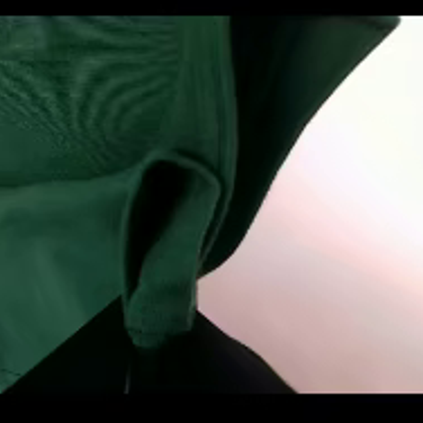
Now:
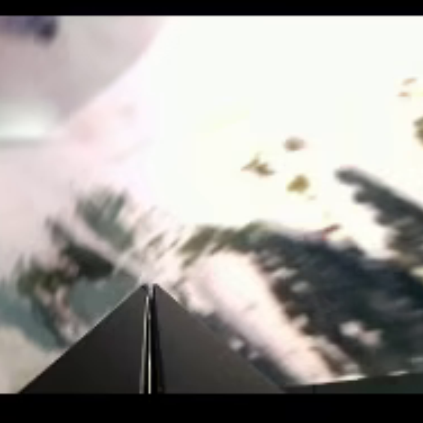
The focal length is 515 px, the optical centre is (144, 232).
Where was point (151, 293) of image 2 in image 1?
on the gripper
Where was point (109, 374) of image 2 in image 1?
on the gripper
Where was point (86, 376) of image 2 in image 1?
on the gripper
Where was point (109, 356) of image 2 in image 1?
on the gripper
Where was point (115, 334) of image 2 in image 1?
on the gripper
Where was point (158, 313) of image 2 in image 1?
on the gripper
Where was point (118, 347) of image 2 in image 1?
on the gripper
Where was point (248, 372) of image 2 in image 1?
on the gripper
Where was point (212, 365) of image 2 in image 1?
on the gripper
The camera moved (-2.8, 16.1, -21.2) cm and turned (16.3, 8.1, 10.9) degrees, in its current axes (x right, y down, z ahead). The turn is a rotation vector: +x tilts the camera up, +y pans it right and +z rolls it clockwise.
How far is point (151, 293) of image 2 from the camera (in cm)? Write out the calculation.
Same point in image 1: it moves with the camera, so can't triangulate
Depth by eye ≈ 16.0 cm
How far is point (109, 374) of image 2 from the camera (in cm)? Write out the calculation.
Same point in image 1: it moves with the camera, so can't triangulate
Depth by eye ≈ 10.6 cm
